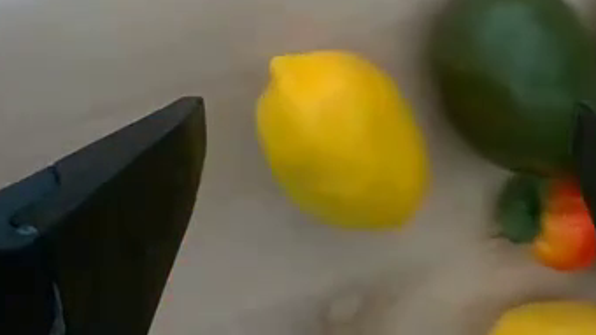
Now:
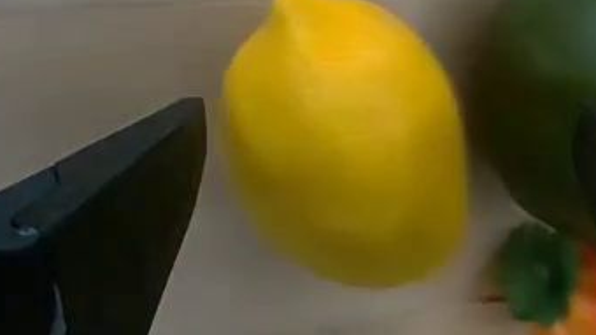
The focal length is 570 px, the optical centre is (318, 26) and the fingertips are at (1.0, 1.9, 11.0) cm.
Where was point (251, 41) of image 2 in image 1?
[262, 91]
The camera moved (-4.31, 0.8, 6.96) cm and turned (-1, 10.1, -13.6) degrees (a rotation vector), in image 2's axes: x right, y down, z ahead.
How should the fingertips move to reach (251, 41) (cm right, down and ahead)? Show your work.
In image 1: (262, 91)
Lens distortion: small
Without the rotation = (262, 91) rotated by (1, -10.1, 13.6) degrees = (146, 55)
Parallax in x = 146 - 251 = -105 px
Pixels from centre = 146 - 318 = -172 px
Depth = (focal length × move right - pixels from centre × move ahead) / parallax = (570 × (-4.31) - (-172) × 6.96) / (-105) = (-2456.7 - (-1197.12)) / (-105) = -1259.58 / (-105) = 12.0 cm
Right of the camera = (x - centre x) × depth / focal length = (251 - 318) × 12.0 / 570 = -1.4 cm
Down from the camera = (y - centre y) × depth / focal length = (41 - 26) × 12.0 / 570 = 0.3 cm
Offset = (right, down, depth) - fingertips = (-1.4, 0.3, 12.0) - (1.0, 1.9, 11.0) = (-2.4, -1.6, 1.0) cm
Between the fingers? no
